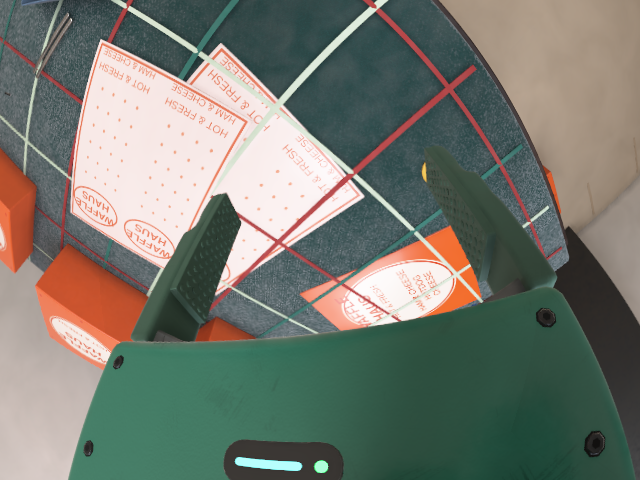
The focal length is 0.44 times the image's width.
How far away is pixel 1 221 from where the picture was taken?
0.405 metres

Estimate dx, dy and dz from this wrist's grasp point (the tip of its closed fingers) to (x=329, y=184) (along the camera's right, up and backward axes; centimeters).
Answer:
(1.4, 7.0, -34.6)

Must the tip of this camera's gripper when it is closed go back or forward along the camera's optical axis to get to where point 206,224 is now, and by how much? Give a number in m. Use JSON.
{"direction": "back", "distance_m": 0.020}

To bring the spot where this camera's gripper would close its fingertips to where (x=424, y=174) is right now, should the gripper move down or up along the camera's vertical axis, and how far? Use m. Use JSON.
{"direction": "up", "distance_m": 0.088}

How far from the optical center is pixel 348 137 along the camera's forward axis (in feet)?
1.434

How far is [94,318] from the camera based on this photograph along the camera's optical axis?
0.559 metres

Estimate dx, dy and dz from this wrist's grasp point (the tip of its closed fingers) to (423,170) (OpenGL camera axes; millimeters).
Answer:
(179, 95, -320)

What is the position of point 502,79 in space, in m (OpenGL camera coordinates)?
(0.808, 0.710, -0.926)

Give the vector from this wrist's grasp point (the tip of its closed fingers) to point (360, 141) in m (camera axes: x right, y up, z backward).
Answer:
(0.063, 0.134, -0.297)

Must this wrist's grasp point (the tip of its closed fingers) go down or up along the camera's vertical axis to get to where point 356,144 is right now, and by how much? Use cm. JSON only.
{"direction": "up", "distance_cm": 13.0}

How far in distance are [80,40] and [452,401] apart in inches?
25.79

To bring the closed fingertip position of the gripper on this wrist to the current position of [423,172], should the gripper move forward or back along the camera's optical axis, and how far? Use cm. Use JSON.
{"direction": "forward", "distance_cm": 32.2}

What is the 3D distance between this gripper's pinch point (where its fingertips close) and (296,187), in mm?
361

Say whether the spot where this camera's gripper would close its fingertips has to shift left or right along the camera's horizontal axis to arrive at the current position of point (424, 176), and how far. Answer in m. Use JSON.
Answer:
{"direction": "right", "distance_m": 0.183}

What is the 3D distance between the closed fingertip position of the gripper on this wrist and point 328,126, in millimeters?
322

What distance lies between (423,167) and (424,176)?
18mm

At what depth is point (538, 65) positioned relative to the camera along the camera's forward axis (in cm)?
84.5

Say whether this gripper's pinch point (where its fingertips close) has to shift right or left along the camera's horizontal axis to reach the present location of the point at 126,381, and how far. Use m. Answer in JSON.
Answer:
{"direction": "left", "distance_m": 0.048}

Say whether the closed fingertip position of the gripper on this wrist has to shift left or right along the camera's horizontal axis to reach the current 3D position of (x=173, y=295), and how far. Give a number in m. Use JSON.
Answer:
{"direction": "left", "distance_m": 0.058}
